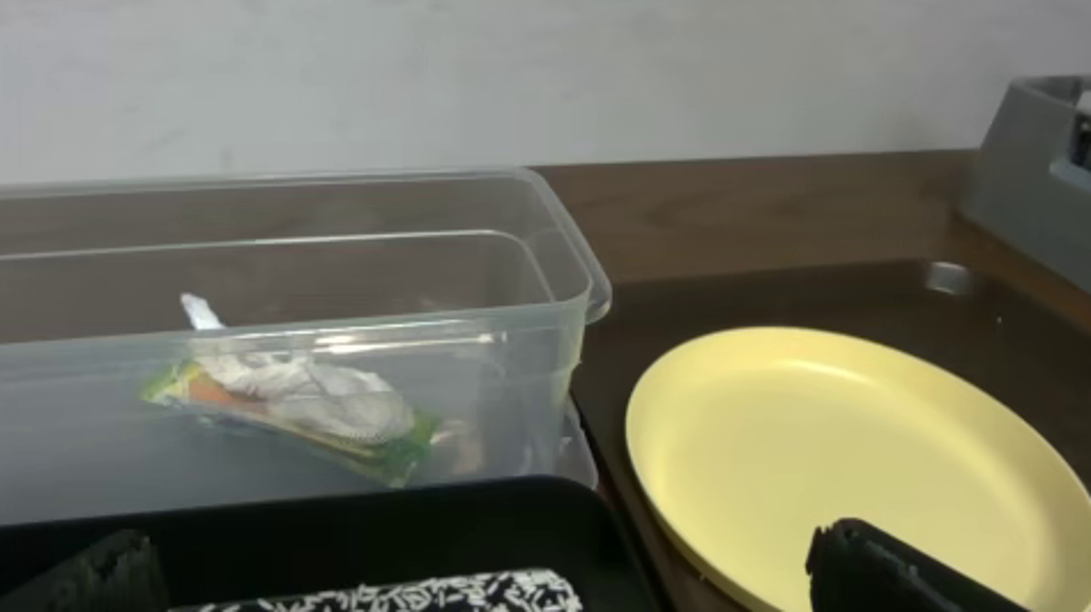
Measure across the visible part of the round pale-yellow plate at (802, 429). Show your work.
Physical size: about 17.5 cm
Edge pixels: (648, 492), (1071, 469)
Apparent size = sqrt((1071 - 648)^2 + (492 - 469)^2) = 424 px
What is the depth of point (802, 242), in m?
0.527
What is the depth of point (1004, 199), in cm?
53.6
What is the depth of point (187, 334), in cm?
23.5
